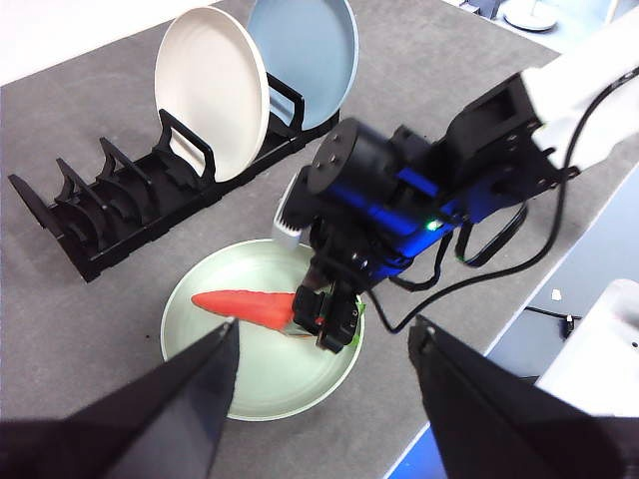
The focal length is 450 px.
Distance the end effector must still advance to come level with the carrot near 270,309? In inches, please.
I'd say 11.7 inches.
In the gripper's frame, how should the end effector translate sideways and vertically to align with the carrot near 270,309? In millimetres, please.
The gripper should go 59 millimetres left and 159 millimetres down.
